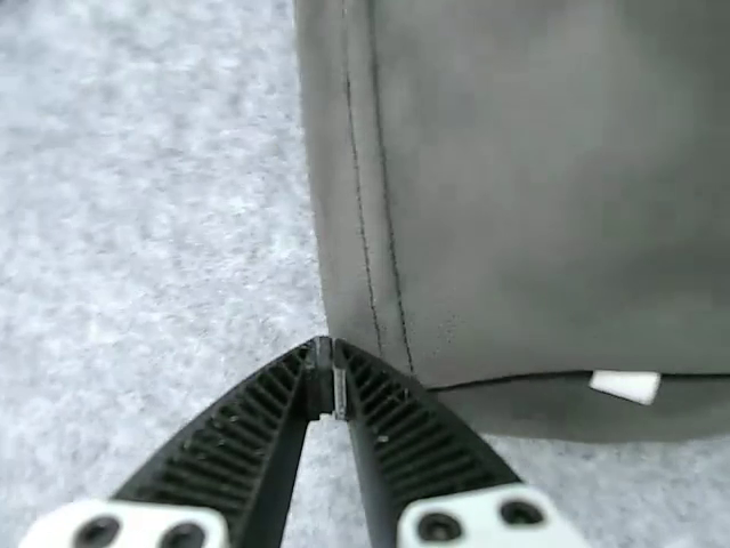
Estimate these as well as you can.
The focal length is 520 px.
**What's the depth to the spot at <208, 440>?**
about 91mm

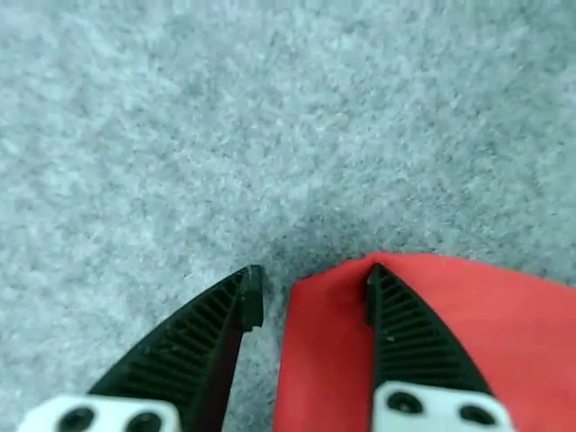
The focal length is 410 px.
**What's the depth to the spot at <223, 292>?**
about 112mm

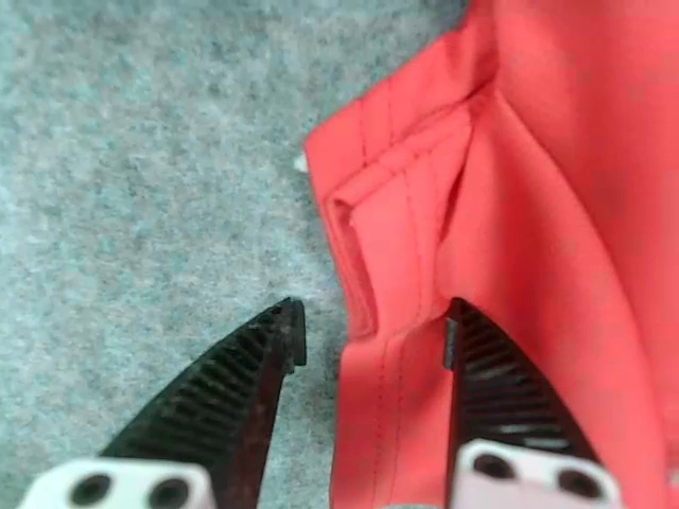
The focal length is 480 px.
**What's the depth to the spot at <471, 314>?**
about 110mm

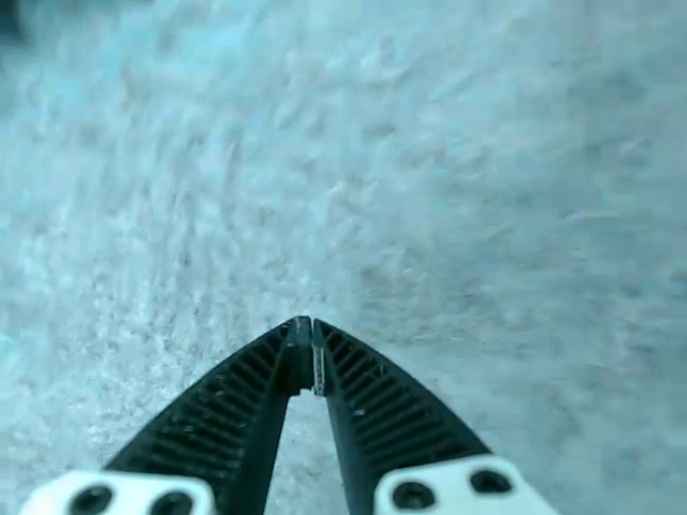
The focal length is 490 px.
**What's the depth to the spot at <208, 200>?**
about 145mm

